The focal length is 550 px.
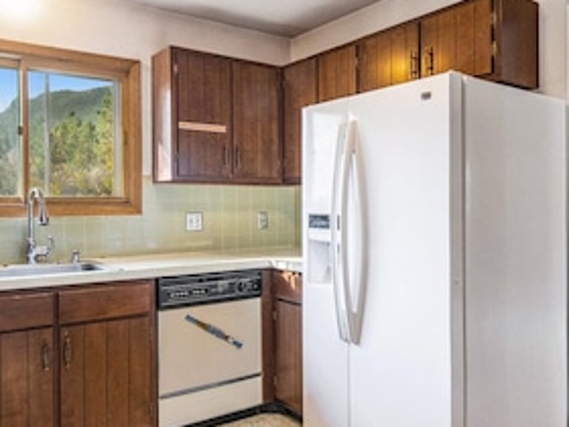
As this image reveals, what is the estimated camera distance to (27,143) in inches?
126

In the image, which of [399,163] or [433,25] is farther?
[433,25]

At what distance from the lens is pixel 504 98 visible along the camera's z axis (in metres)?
2.12

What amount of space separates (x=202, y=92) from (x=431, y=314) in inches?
82.7

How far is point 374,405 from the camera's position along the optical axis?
228 cm

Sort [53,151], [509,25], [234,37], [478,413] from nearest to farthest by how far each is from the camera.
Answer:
[478,413]
[509,25]
[53,151]
[234,37]

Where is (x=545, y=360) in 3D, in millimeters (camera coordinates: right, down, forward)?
(1109, 623, 2283)

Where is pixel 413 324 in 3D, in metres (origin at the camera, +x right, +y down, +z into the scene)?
(0.50, 0.43, 2.10)

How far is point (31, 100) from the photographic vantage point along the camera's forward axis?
3229 mm

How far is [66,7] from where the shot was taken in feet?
10.6

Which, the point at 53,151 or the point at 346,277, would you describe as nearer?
the point at 346,277

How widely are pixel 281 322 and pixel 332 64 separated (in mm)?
1576

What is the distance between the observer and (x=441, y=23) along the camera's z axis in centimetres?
263

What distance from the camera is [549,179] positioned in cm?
232

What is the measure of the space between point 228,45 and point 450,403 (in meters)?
2.82

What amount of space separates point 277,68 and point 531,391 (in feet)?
8.33

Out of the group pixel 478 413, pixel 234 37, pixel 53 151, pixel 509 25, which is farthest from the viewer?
pixel 234 37

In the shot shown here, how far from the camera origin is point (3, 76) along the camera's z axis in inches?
124

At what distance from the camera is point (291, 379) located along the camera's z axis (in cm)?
316

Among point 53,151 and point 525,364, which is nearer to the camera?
point 525,364

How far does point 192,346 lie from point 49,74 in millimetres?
1778

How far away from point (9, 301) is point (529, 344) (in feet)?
7.39

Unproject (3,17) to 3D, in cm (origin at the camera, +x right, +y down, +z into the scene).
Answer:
(-151, -106, 306)
